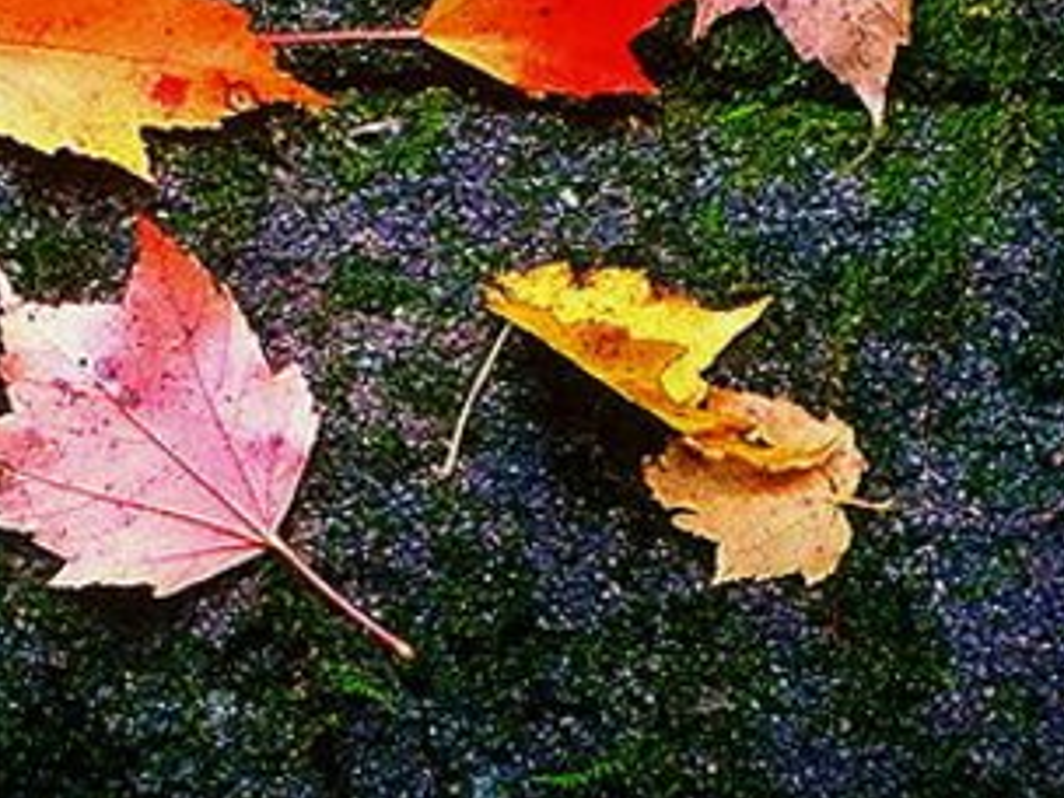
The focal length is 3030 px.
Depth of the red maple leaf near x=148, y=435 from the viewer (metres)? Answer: 0.54
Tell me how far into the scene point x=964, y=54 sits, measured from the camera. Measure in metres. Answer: 0.58
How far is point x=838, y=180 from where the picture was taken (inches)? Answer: 22
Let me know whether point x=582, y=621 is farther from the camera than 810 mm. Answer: no
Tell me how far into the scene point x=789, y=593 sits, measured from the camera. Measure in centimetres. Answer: 53
